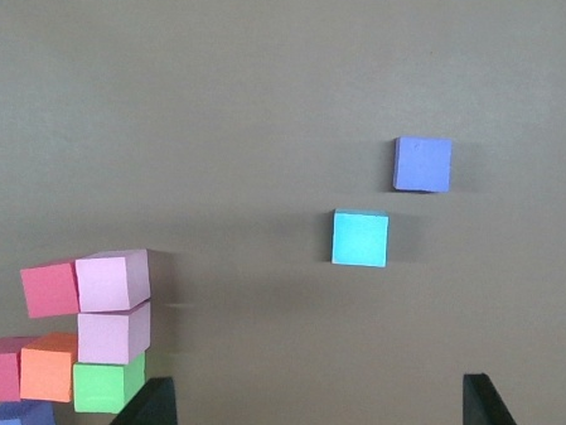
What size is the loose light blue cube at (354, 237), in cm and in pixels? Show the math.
Actual span ≈ 6.3 cm
Edges: (332, 237), (387, 239)
Apparent span = √((387 − 332)² + (239 − 237)²) = 55 px
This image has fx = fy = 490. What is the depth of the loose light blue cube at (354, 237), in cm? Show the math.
Distance = focal length × actual span / apparent span = 490 × 6.3 / 55 = 56.1 cm
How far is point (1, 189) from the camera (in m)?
0.614
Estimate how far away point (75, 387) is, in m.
0.573
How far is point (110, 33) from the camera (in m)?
0.595
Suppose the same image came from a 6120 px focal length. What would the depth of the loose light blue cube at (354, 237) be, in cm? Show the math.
Distance = focal length × actual span / apparent span = 6120 × 6.3 / 55 = 701.0 cm
